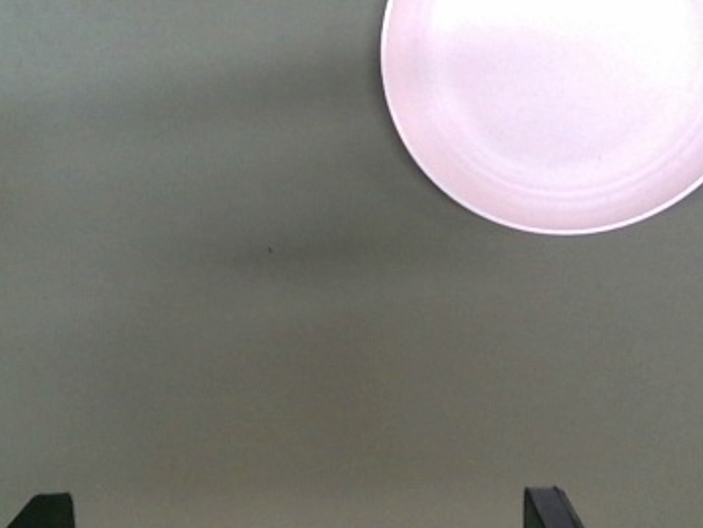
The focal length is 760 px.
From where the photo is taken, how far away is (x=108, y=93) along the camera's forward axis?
0.468 metres

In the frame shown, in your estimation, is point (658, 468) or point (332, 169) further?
point (658, 468)

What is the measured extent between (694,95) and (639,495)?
261 millimetres

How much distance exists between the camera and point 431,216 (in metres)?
0.458

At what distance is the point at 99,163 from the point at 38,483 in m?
0.273

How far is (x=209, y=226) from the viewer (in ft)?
1.602

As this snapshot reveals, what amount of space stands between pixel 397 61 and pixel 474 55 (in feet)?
0.138

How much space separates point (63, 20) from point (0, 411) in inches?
11.87

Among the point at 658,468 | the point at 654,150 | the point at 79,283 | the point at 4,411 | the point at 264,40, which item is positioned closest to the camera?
the point at 654,150

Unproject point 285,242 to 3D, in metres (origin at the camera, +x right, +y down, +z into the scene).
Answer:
(-0.042, -0.014, 0.482)

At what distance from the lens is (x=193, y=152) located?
18.58 inches

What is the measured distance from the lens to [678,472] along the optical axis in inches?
19.25

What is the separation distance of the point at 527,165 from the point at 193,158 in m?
0.204

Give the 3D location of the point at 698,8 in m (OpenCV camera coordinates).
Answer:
(0.178, -0.131, 0.383)

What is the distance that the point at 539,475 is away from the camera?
50.9 cm

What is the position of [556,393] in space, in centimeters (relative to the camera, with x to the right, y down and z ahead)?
(13.0, 8.2, 48.5)

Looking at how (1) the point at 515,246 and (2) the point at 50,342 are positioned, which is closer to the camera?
(1) the point at 515,246

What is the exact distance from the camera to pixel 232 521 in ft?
1.881

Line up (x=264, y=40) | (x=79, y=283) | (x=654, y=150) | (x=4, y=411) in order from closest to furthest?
(x=654, y=150) → (x=264, y=40) → (x=79, y=283) → (x=4, y=411)

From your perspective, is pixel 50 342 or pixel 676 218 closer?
pixel 676 218

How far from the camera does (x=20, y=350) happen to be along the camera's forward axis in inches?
21.82

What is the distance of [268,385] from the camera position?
524 mm

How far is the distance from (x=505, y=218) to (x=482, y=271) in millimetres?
45
